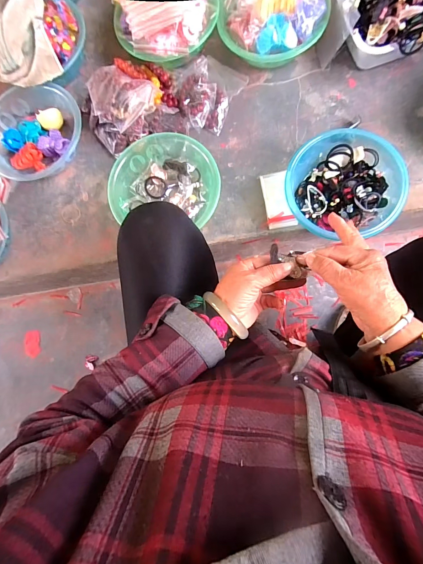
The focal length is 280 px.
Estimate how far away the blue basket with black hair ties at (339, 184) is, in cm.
59.5
